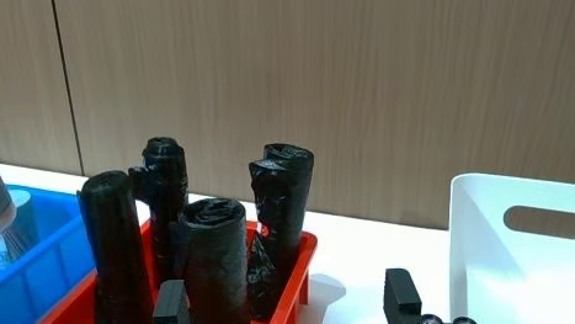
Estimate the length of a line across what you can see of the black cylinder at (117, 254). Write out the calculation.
Real size ≈ 3.7 cm
Edges: (95, 258), (142, 251)
Size in the image = √((142 − 95)² + (258 − 251)²) = 48 px
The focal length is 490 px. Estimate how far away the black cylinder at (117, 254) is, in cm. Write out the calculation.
Distance from the camera = focal length × real size / size in the image = 490 × 3.7 / 48 = 37.8 cm
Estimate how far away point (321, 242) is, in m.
0.597
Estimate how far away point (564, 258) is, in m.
0.493
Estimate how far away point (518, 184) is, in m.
0.481
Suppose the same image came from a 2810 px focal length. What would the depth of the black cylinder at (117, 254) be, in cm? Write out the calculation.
Distance from the camera = focal length × real size / size in the image = 2810 × 3.7 / 48 = 216.6 cm
